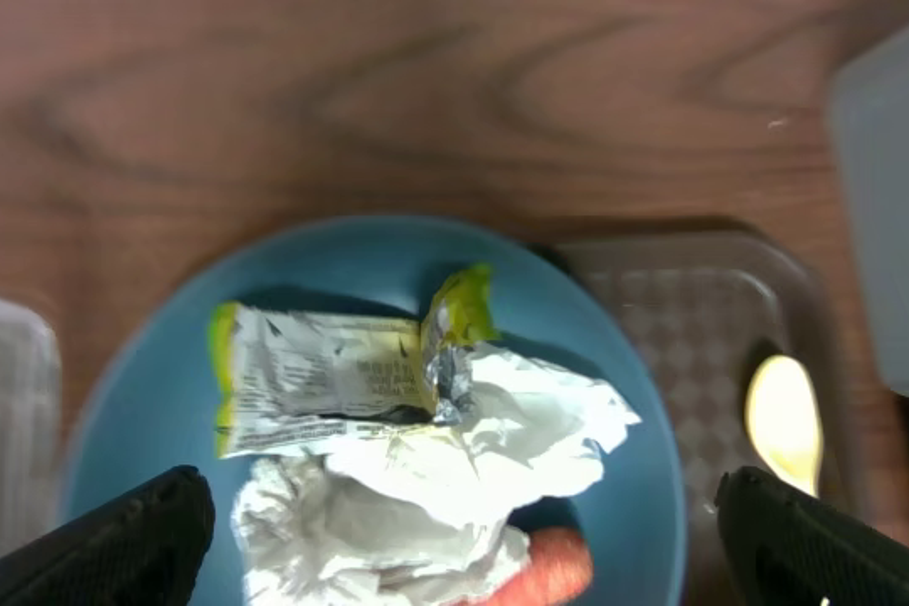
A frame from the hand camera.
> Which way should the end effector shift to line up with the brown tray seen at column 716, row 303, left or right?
right
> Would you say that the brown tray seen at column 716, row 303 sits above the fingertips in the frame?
yes
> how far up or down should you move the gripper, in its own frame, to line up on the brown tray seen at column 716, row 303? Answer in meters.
down: 0.040
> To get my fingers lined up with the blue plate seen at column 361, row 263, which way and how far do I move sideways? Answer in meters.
left: 0.037
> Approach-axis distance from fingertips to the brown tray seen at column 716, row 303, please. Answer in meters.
0.159
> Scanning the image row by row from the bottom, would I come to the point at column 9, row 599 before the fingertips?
yes
